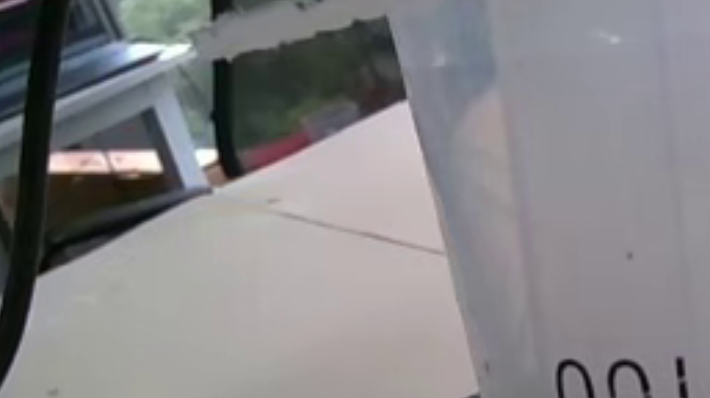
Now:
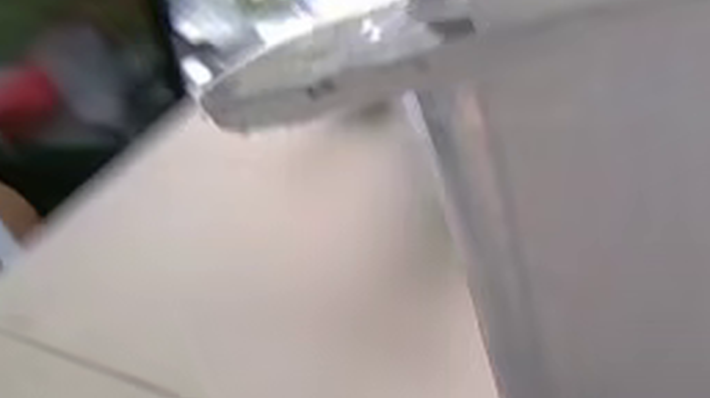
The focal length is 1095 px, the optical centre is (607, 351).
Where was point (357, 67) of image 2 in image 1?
moved
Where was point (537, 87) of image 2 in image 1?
moved
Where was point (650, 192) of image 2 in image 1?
moved
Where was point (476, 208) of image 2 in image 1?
moved
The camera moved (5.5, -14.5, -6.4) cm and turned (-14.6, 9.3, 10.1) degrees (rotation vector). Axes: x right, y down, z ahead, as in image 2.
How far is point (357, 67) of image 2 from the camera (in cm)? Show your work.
Match in image 1: it moved, so can't triangulate
Depth ≈ 6.4 cm
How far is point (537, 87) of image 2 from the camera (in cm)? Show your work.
Match in image 1: it moved, so can't triangulate
Depth ≈ 6.3 cm
